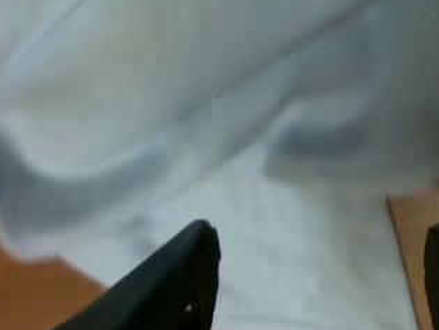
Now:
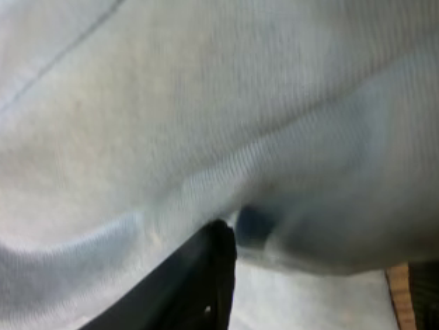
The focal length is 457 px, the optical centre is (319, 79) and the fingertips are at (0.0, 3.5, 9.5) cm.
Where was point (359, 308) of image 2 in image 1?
[360, 219]
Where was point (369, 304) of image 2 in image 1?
[369, 214]
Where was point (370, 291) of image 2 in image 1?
[371, 202]
